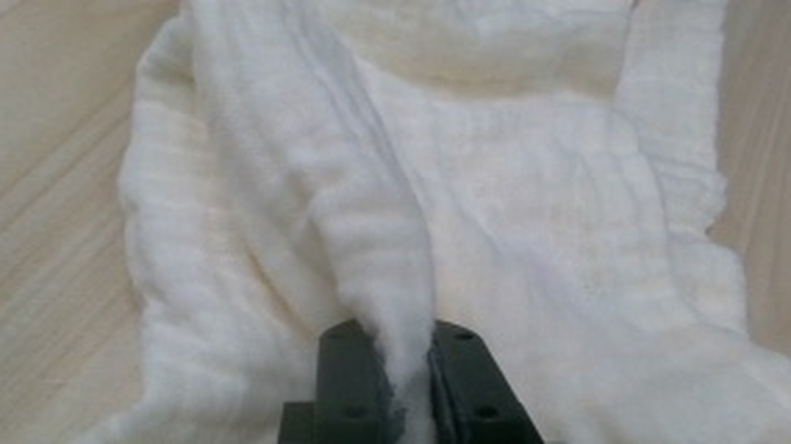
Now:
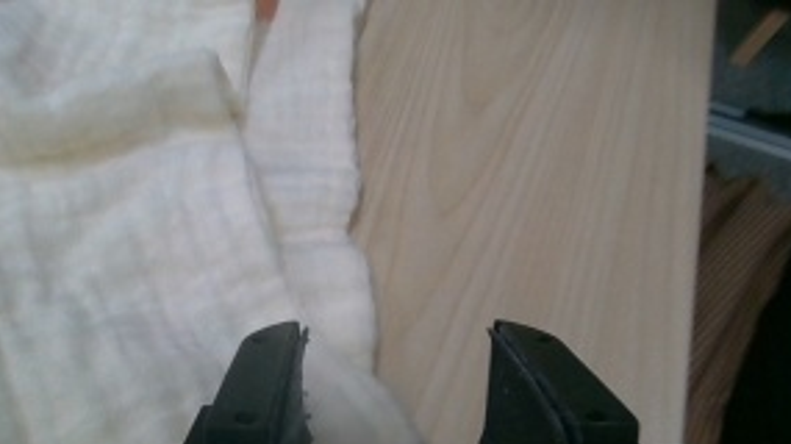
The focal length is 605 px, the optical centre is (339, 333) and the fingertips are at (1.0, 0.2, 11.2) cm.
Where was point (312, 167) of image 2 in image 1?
[679, 161]
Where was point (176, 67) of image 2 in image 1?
[599, 25]
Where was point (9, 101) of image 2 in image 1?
[447, 15]
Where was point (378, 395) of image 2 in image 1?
out of view
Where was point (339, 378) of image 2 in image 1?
[746, 364]
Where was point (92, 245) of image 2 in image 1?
[496, 176]
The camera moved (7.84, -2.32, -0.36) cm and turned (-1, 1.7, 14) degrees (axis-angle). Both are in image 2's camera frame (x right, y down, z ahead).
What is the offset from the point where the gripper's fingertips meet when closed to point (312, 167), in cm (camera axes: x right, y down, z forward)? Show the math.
In image 1: (679, 161)
Lens distortion: small
With the camera's turn undone = (679, 161) rotated by (1, -1.7, -14) degrees = (606, 78)
Disparity in x = 606 - 312 = 294 px
Pixels from centre = 606 - 339 = 267 px
Depth = (focal length · move right - pixels from centre · move ahead) / disparity = (605 · 7.84 - 267 · (-0.36)) / 294 = (4743.2 - (-96.12)) / 294 = 4839.32 / 294 = 16.5 cm
Right of the camera = (x - centre x) · depth / focal length = (312 - 339) · 16.5 / 605 = -0.7 cm
Down from the camera = (y - centre y) · depth / focal length = (167 - 333) · 16.5 / 605 = -4.5 cm
Offset = (right, down, depth) - fingertips = (-0.7, -4.5, 16.5) - (1.0, 0.2, 11.2) = (-1.7, -4.7, 5.3) cm
Would the fingertips close on that exact spot? no
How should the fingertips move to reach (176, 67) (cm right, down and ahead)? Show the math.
In image 1: (599, 25)
Lens distortion: small
With the camera's turn undone = (599, 25) rotated by (1, -1.7, -14) degrees = (498, -37)
Disparity in x = 498 - 176 = 322 px
Pixels from centre = 498 - 339 = 159 px
Depth = (focal length · move right - pixels from centre · move ahead) / disparity = (605 · 7.84 - 159 · (-0.36)) / 322 = (4743.2 - (-57.24)) / 322 = 4800.44 / 322 = 14.9 cm
Right of the camera = (x - centre x) · depth / focal length = (176 - 339) · 14.9 / 605 = -4.0 cm
Down from the camera = (y - centre y) · depth / focal length = (67 - 333) · 14.9 / 605 = -6.6 cm
Offset = (right, down, depth) - fingertips = (-4.0, -6.6, 14.9) - (1.0, 0.2, 11.2) = (-5.0, -6.8, 3.7) cm
Would the fingertips close on that exact spot? no
